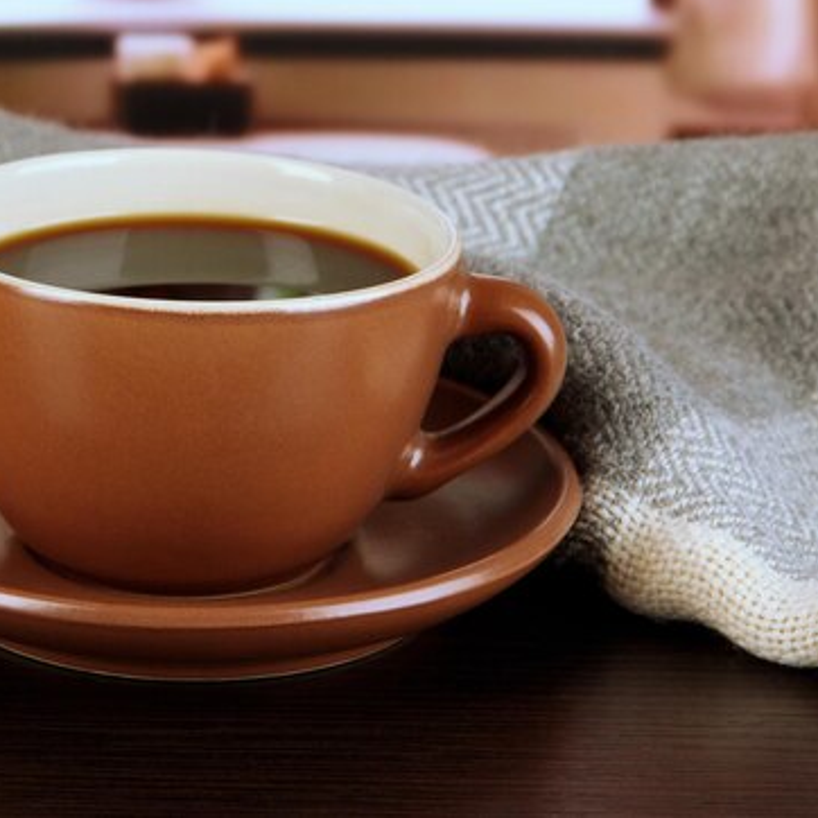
- the cup handle at (509, 398) size along longest axis: 5 centimetres
- the cup handle at (509, 398) grasp width: 2 centimetres
- spatial distance the cup handle at (509, 398) to the white inner rim of cup at (186, 193): 8 centimetres
